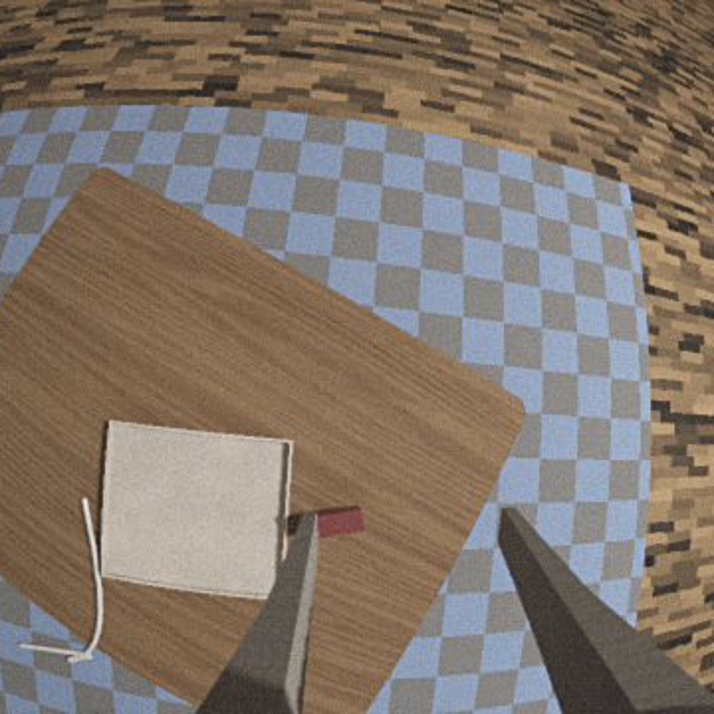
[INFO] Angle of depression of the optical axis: 76 deg
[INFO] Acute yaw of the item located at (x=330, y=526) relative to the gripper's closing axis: 9 deg
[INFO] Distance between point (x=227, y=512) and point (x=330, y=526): 99 mm
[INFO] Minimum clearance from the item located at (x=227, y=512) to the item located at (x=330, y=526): 11 mm
